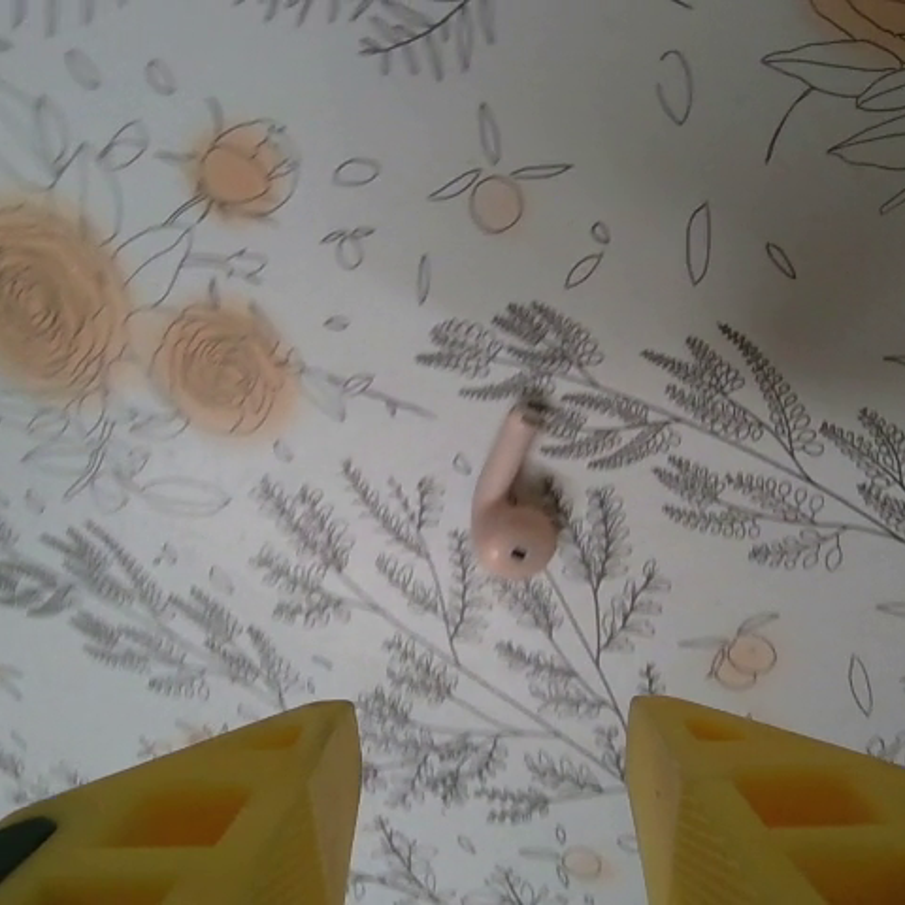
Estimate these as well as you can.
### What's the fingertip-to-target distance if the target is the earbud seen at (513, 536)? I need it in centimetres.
Around 4.8 cm to the earbud seen at (513, 536).

